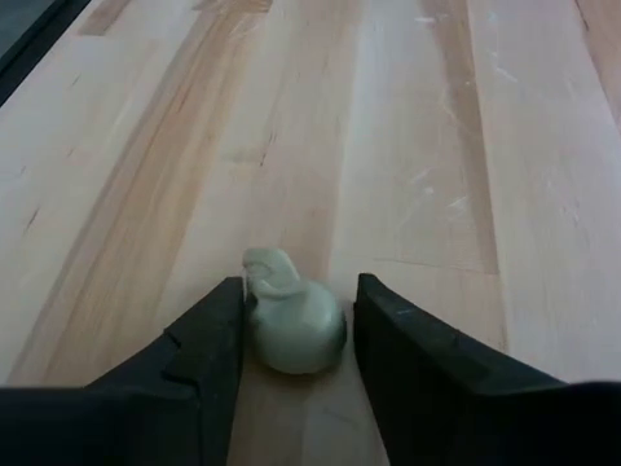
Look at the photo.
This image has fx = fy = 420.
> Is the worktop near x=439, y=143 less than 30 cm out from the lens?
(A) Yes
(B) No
A
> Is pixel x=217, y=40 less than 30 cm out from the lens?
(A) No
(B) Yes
B
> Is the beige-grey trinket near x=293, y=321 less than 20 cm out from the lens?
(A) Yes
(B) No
A
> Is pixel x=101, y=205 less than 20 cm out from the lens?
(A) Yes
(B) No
A
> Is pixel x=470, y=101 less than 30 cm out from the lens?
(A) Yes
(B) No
A
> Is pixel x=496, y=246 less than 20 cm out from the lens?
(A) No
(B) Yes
B
